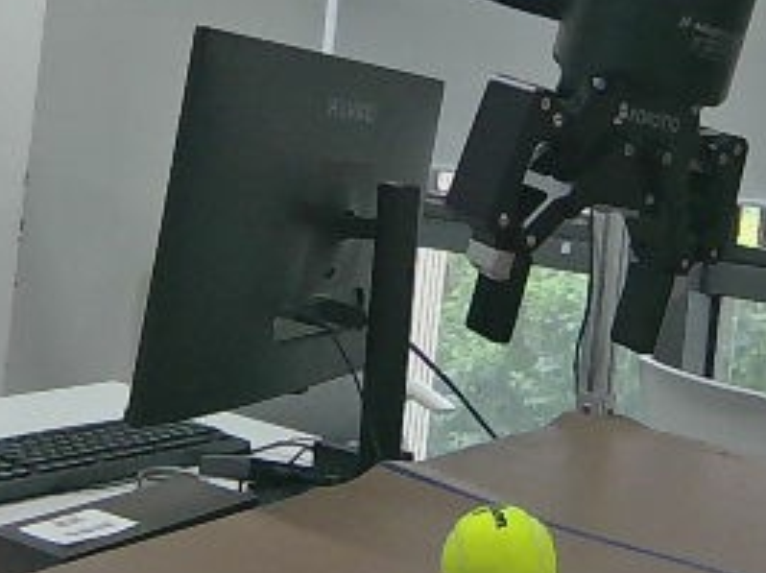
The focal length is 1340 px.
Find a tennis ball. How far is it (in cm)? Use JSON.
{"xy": [496, 554], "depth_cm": 77.2}
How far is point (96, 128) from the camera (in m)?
2.464
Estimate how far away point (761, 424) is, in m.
2.014
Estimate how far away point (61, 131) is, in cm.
239.4
